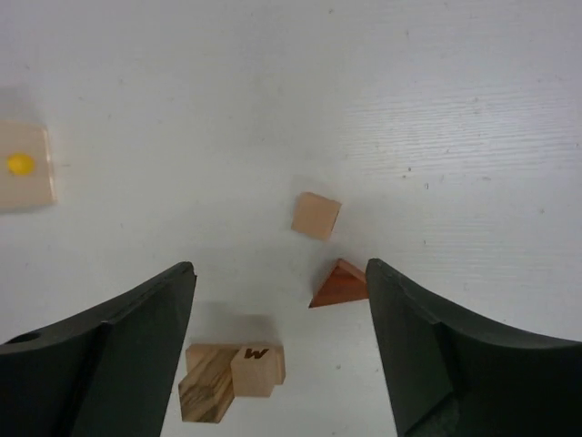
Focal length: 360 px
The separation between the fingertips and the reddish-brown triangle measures thirteen centimetres.
